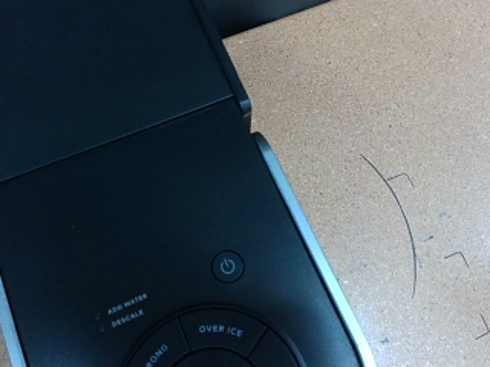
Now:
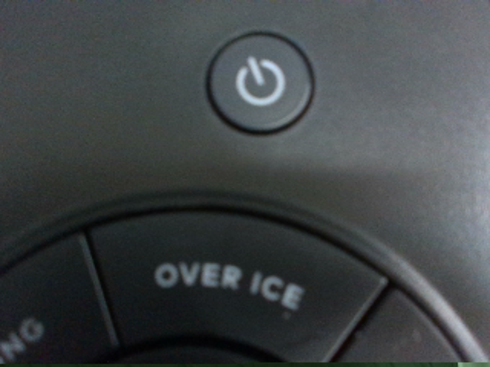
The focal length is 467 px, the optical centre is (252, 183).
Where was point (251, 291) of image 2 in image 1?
[227, 332]
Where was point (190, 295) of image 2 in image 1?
[209, 335]
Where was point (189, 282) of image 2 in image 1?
[209, 330]
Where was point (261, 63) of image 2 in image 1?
[227, 260]
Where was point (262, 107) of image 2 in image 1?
[228, 274]
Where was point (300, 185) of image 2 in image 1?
[241, 298]
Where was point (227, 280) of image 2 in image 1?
[220, 329]
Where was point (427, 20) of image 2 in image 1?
[278, 243]
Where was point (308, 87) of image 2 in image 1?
[242, 267]
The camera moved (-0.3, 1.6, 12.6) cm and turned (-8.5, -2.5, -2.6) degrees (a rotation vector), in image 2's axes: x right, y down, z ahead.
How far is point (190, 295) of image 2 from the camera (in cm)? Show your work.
Same point in image 1: (209, 335)
Lens distortion: small
With the camera's turn undone = (209, 335) rotated by (8.5, 2.5, 2.6) degrees = (226, 260)
Disparity in x = 226 − 190 = 36 px
Pixels from centre = 226 − 252 = -26 px
Depth = (focal length × move right − pixels from centre × move ahead) / disparity = (467 × (-0.3) − (-26) × 12.6) / 36 = (-140.1 − (-327.6)) / 36 = 187.5 / 36 = 5.2 cm
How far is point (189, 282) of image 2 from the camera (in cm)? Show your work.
Same point in image 1: (209, 330)
Lens distortion: small
With the camera's turn undone = (209, 330) rotated by (8.5, 2.5, 2.6) degrees = (226, 255)
Disparity in x = 226 − 189 = 37 px
Pixels from centre = 226 − 252 = -26 px
Depth = (focal length × move right − pixels from centre × move ahead) / disparity = (467 × (-0.3) − (-26) × 12.6) / 37 = (-140.1 − (-327.6)) / 37 = 187.5 / 37 = 5.1 cm
